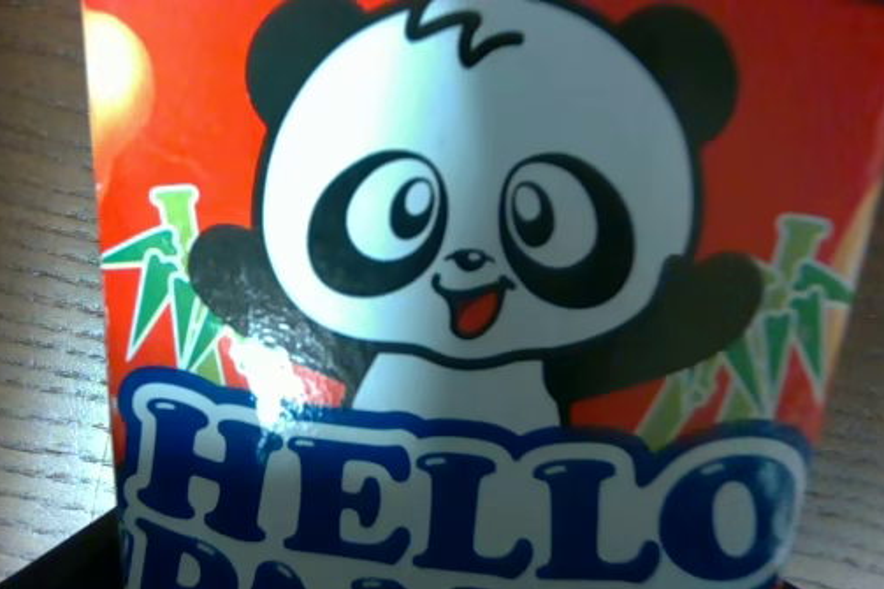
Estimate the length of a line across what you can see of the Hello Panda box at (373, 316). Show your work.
Actual size ≈ 6.8 cm
Endpoints: (108, 316), (846, 316)
Apparent size = 846 − 108 = 738 px
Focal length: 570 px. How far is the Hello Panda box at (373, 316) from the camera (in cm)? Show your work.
Distance from the camera = focal length × actual size ÷ apparent size = 570 × 6.8 ÷ 738 = 5.3 cm
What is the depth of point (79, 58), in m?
0.082
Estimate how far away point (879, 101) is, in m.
0.046
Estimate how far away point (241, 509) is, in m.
0.055
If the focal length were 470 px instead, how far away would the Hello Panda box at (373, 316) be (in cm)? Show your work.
Distance from the camera = focal length × actual size ÷ apparent size = 470 × 6.8 ÷ 738 = 4.3 cm
